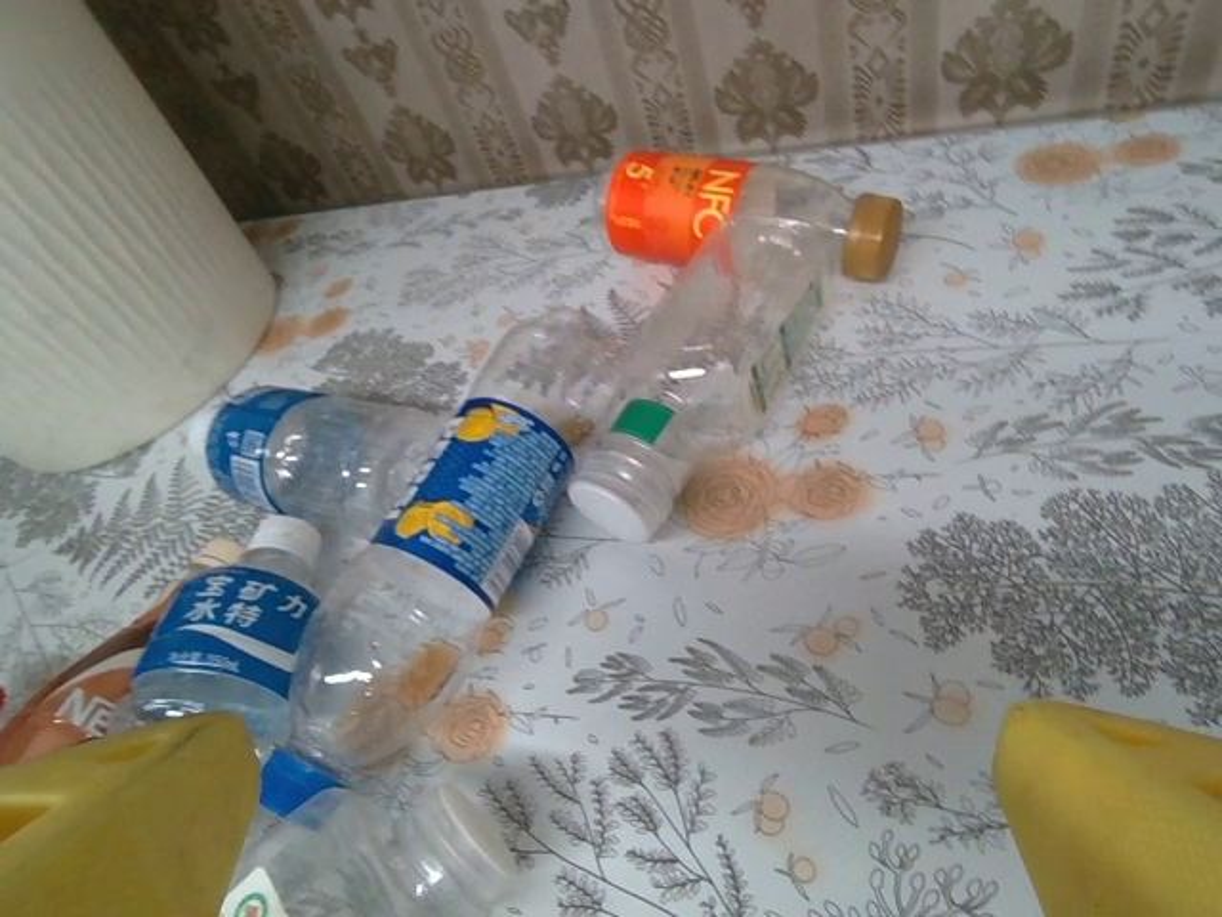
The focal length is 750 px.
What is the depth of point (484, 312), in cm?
46.7
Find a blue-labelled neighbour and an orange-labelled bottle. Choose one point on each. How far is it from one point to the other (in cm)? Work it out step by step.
Blue-labelled neighbour: pixel (447, 518), depth ≈ 28.5 cm
Orange-labelled bottle: pixel (734, 201), depth ≈ 37.0 cm
Offset across the image ≈ 19.5 cm
Depth offset = 37.0 - 28.5 = 8.5 cm
Straight-line distance = √(offset across the image² + depth offset²) = √(19.5² + 8.5²) = 21.3 cm
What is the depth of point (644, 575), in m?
0.312
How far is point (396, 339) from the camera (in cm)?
47.8
